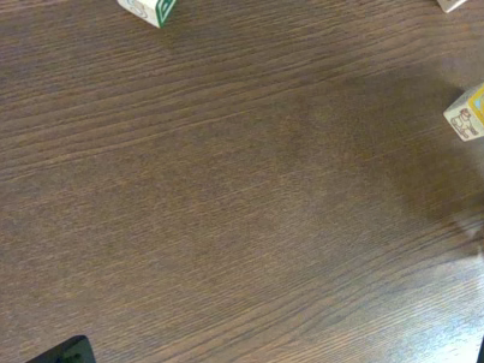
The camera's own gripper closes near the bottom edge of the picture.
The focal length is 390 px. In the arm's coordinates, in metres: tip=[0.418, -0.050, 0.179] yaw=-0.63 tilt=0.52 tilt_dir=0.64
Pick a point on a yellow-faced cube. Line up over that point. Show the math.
Yellow-faced cube: pixel (482, 109)
Going straight down, the gripper lands at: (243, 273)
Offset right in the image ≈ 0.171 m
Offset up in the image ≈ 0.121 m
Image right, in the arm's axes = (cos(yaw), sin(yaw)) = (cos(-0.63), sin(-0.63)) = (0.808, -0.589)
Image up, in the arm's axes = (-sin(yaw), cos(yaw)) = (0.589, 0.808)
Move = offset right · image right + offset up · image up = 0.171 · (0.808, -0.589) + 0.121 · (0.589, 0.808) = (0.209, -0.003) m
New position = tip + move = (0.418, -0.050) + (0.209, -0.003) = (0.627, -0.053) m
Length of the move = √(0.209² + (-0.003)²) = 0.209 m
Lined up before moving (within 0.02 m)? 0.209 ≥ 0.02, so no
